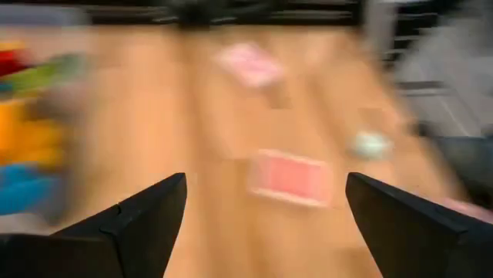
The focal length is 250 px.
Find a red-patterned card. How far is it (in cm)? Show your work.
Position in the image: (290, 176)
Endpoints: (255, 169), (326, 186)
Span in the image = √((326 - 255)² + (186 - 169)²) = 73 px
Actual span ≈ 10.3 cm
Distance = focal length × actual span / span in the image = 250 × 10.3 / 73 = 35.3 cm
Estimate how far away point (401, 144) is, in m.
0.410
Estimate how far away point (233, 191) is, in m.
0.325
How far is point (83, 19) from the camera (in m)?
0.432
